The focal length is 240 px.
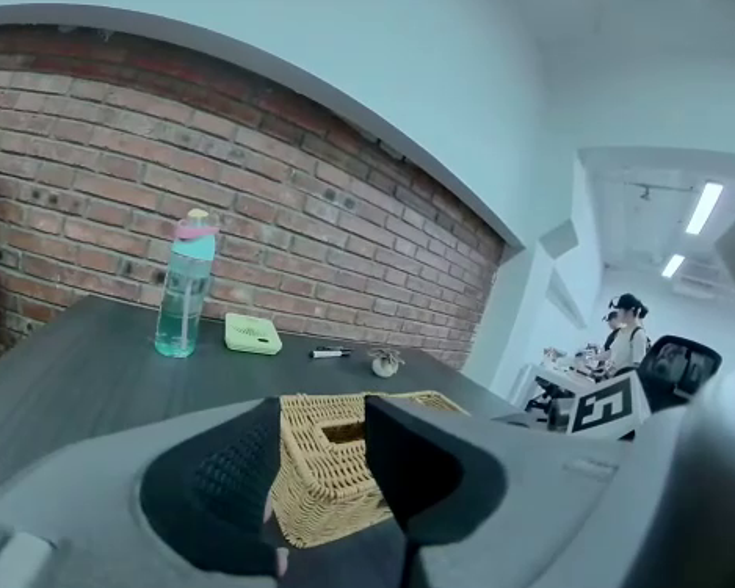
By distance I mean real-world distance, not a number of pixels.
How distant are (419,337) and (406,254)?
39.7cm

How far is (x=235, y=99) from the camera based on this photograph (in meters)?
0.443

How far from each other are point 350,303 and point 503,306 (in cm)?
97.5

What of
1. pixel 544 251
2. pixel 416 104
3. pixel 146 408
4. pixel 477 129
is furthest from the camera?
pixel 544 251

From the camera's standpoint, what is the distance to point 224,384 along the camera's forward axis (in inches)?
13.80

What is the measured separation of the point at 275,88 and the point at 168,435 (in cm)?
77.3

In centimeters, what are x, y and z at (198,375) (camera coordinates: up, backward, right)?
(-14.8, -33.7, -28.8)

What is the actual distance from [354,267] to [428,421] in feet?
2.358

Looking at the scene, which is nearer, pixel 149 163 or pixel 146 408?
pixel 146 408

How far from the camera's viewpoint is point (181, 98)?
364 millimetres

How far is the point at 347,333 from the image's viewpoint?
32.98 inches

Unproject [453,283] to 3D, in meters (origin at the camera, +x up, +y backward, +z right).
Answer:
(0.050, -1.122, 0.412)

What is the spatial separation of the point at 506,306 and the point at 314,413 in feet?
4.438

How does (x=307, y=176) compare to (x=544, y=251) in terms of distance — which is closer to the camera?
(x=307, y=176)

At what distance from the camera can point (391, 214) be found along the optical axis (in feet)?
2.679

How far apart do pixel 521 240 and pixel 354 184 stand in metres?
0.994

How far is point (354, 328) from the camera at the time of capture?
85.2 centimetres

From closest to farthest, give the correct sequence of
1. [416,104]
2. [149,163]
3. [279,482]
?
[279,482], [149,163], [416,104]

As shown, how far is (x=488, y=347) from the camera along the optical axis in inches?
52.20

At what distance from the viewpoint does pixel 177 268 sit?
32.1 centimetres

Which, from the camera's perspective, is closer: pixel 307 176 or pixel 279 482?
pixel 279 482

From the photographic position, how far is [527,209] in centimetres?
116.6

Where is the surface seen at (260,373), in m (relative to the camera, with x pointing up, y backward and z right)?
(-0.164, -0.433, -0.210)
